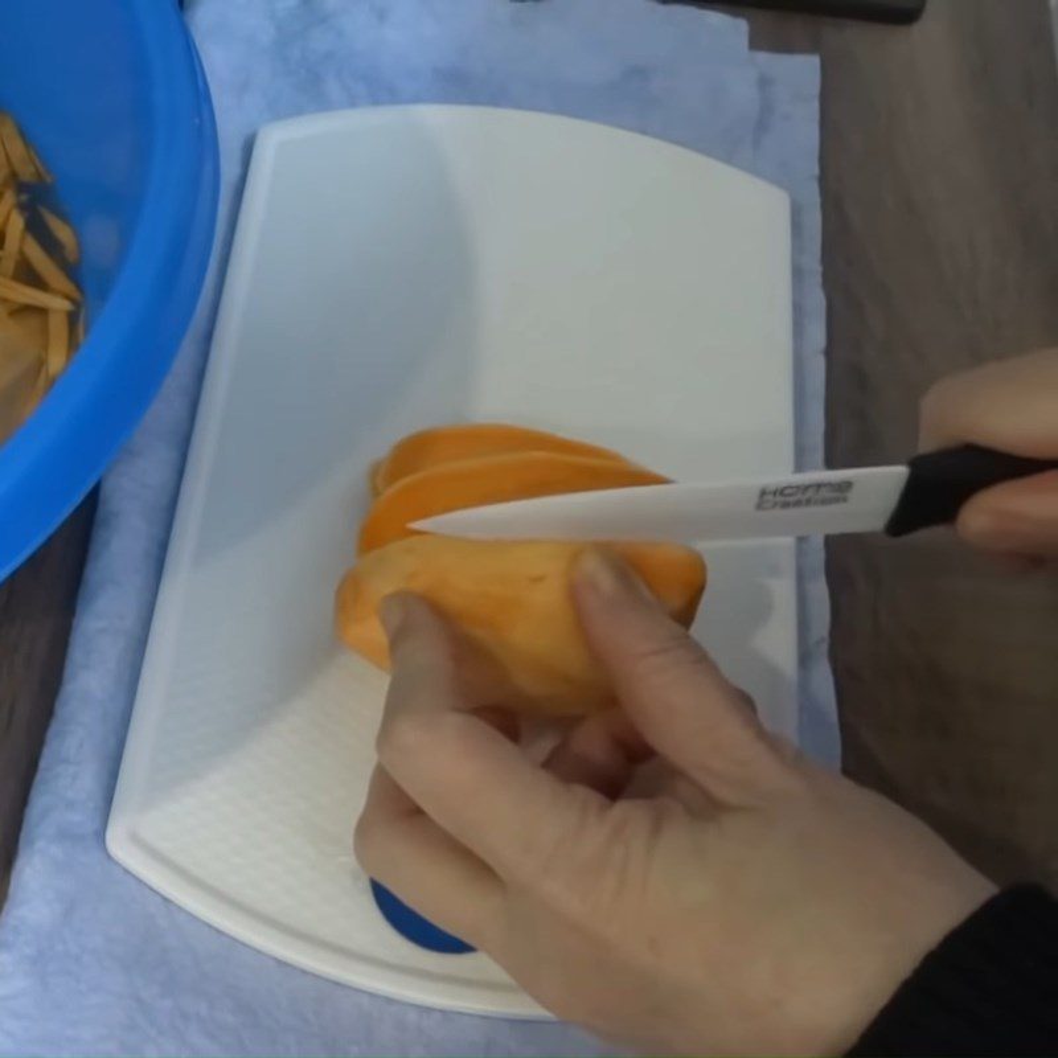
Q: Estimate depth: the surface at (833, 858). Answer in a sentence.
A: In camera coordinates, the surface at (833, 858) has a depth of 44.8 cm.
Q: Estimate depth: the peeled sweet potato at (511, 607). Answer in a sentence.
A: In camera coordinates, the peeled sweet potato at (511, 607) has a depth of 51.9 cm.
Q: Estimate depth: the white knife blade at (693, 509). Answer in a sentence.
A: In camera coordinates, the white knife blade at (693, 509) has a depth of 52.3 cm.
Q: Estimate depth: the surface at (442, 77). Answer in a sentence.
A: In camera coordinates, the surface at (442, 77) has a depth of 70.4 cm.
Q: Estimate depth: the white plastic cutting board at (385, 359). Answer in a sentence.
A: In camera coordinates, the white plastic cutting board at (385, 359) has a depth of 62.2 cm.
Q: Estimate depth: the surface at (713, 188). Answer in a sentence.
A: In camera coordinates, the surface at (713, 188) has a depth of 68.0 cm.
